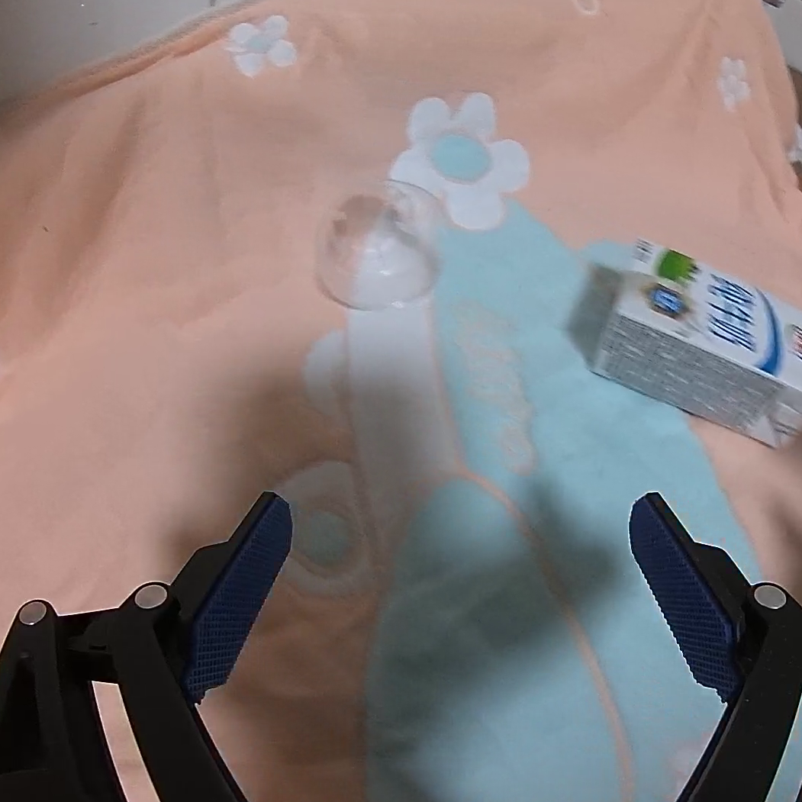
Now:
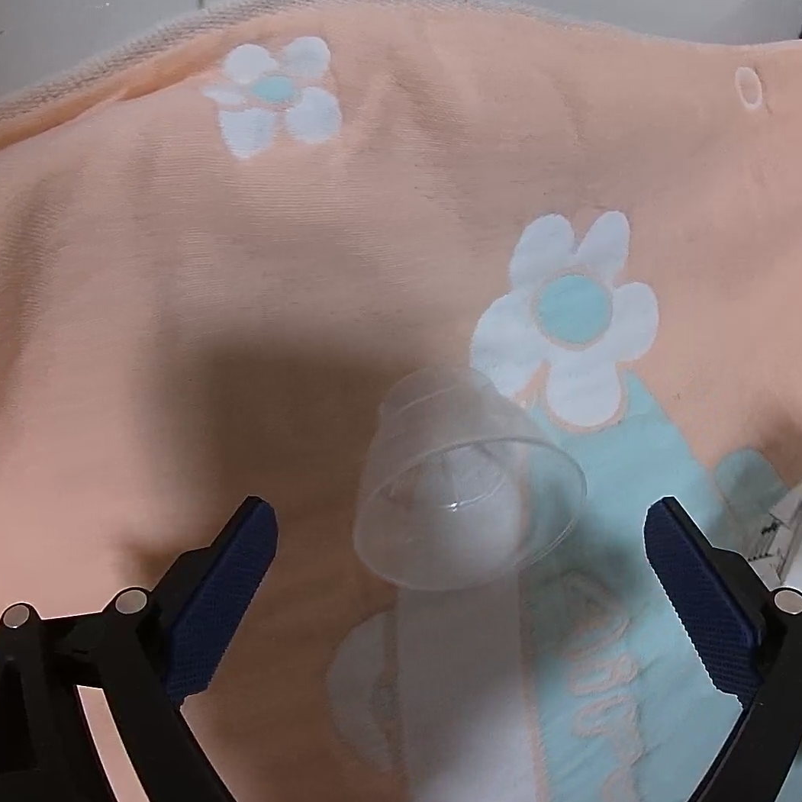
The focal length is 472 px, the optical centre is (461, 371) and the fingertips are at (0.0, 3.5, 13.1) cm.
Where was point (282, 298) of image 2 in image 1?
[270, 149]
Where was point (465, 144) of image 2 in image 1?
[364, 59]
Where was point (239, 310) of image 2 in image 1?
[245, 156]
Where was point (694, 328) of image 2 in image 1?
[561, 169]
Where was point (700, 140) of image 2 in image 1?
[543, 40]
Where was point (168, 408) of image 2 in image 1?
[201, 219]
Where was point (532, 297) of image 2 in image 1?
[426, 150]
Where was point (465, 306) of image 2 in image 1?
[380, 156]
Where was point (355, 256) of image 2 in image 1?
[308, 127]
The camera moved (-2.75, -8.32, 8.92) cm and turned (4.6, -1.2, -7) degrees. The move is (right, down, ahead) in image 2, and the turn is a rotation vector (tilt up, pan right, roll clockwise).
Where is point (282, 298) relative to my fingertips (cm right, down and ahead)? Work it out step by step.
Same point in image 1: (270, 149)
Lens distortion: too large to triangulate
Depth ~ 12.0 cm
Right of the camera ~ -4.8 cm
Down from the camera ~ -2.0 cm
From the fingertips = (right, down, depth) - fingertips = (-4.8, -2.0, 12.0) - (0.0, 3.5, 13.1) = (-4.8, -5.5, -1.1) cm
If I closed now, would that point be between the fingertips? no
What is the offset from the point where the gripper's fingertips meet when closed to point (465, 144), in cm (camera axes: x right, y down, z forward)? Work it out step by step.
Same point in image 1: (364, 59)
Lens distortion: too large to triangulate
Depth ~ 12.7 cm
Right of the camera ~ 0.1 cm
Down from the camera ~ -6.6 cm
From the fingertips = (right, down, depth) - fingertips = (0.1, -6.6, 12.7) - (0.0, 3.5, 13.1) = (0.1, -10.1, -0.4) cm
If I closed now, would that point be between the fingertips? no
